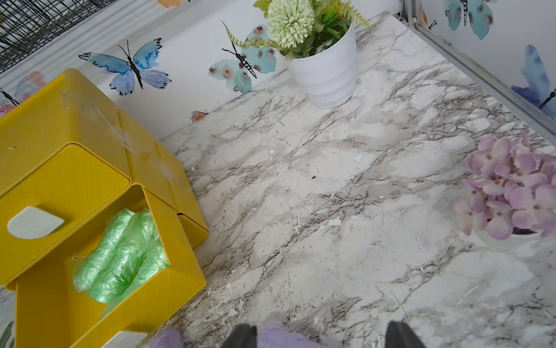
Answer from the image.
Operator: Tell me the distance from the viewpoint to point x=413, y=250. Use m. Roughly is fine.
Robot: 0.30 m or so.
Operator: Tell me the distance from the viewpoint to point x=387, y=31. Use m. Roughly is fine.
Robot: 0.54 m or so.
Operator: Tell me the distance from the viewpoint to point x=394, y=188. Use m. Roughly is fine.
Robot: 0.36 m or so.
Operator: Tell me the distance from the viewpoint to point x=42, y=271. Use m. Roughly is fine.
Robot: 0.39 m or so.
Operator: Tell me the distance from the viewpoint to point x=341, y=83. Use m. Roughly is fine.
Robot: 0.45 m or so.
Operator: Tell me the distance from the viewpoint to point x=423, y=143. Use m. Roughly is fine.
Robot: 0.37 m or so.
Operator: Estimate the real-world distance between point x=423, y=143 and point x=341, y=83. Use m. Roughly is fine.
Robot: Best guess: 0.17 m.
